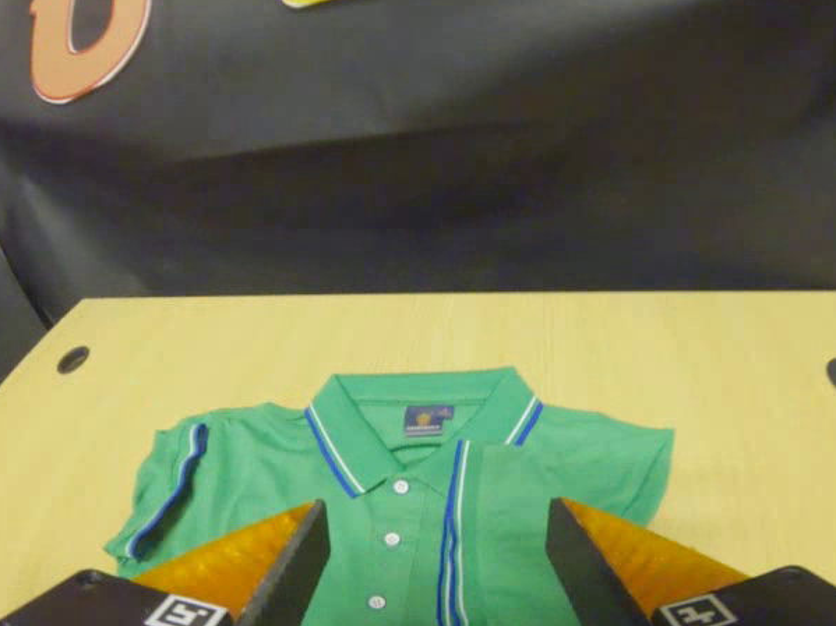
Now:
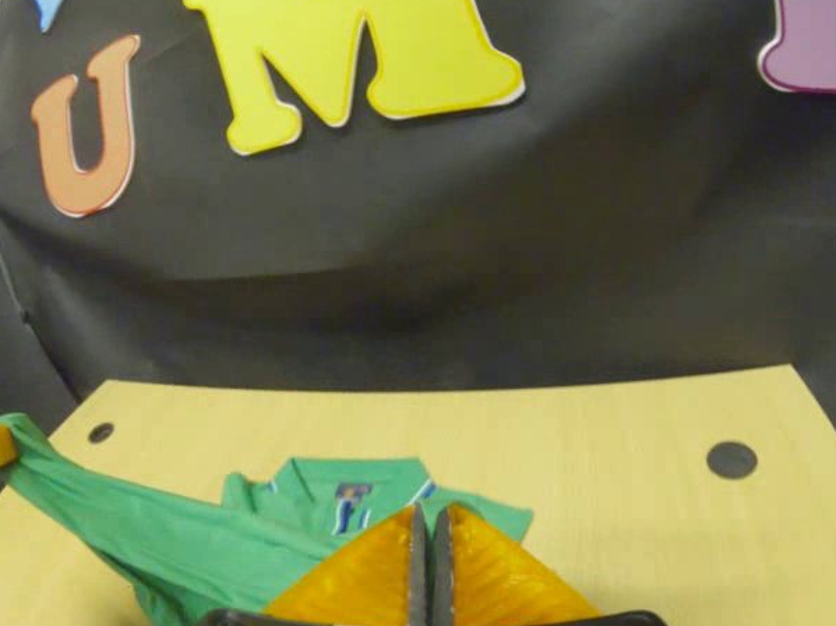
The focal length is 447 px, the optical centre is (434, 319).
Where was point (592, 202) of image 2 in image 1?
[715, 86]
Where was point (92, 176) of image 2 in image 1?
[90, 53]
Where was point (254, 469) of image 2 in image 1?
[282, 392]
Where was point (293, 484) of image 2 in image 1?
[343, 410]
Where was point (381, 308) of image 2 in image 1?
[451, 189]
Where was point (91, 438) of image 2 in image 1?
[61, 367]
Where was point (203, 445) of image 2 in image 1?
[208, 366]
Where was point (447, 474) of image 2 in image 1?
[551, 390]
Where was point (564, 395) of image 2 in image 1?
[663, 301]
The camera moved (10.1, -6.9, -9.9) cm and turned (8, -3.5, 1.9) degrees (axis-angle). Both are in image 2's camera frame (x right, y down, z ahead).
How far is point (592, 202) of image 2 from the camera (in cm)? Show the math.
Same point in image 1: (715, 86)
Lens distortion: too large to triangulate
Estimated depth ≈ 38.6 cm
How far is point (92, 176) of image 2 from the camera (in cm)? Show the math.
Same point in image 1: (90, 53)
Lens distortion: too large to triangulate
Estimated depth ≈ 49.9 cm
